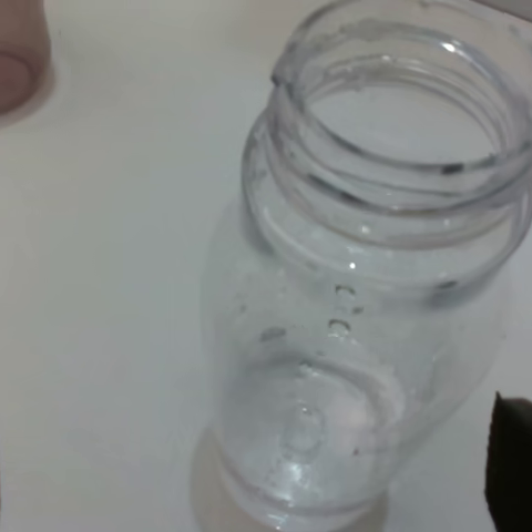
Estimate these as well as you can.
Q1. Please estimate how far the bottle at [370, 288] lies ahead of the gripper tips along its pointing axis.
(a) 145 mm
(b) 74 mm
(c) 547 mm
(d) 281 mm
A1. a

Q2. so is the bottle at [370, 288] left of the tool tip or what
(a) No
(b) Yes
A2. a

